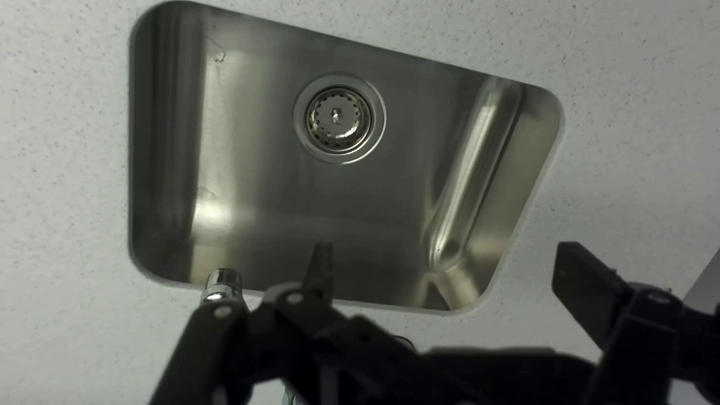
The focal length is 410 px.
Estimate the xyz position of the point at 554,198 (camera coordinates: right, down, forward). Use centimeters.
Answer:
(19.7, -0.5, 42.2)

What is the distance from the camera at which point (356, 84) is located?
0.510 metres

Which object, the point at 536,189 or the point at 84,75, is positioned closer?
the point at 84,75

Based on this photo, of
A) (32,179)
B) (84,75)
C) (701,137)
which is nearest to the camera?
(84,75)

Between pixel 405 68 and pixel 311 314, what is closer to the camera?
pixel 311 314

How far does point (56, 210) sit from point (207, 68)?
21.2 centimetres

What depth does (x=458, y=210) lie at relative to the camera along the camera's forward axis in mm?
562

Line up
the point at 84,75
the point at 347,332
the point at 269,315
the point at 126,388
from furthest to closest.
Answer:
the point at 126,388, the point at 84,75, the point at 269,315, the point at 347,332

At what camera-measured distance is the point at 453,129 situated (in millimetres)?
535

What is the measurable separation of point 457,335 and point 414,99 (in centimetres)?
29.4

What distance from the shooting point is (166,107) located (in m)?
0.445

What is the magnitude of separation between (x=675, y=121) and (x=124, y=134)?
0.504 m

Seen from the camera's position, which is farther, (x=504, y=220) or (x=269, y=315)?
(x=504, y=220)

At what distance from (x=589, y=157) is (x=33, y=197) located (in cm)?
51.0

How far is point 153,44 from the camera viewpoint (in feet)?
1.135

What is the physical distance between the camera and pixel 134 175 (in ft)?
1.208

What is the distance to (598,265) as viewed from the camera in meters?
0.134

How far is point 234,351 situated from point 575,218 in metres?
0.424

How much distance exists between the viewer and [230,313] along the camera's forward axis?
10.7 centimetres

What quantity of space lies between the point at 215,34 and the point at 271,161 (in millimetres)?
160

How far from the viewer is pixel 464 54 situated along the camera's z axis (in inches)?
13.65

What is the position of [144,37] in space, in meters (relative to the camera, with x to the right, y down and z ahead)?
(-0.170, -0.130, 0.324)

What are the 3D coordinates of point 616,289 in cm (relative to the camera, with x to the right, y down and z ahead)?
(7.7, 2.6, 12.4)
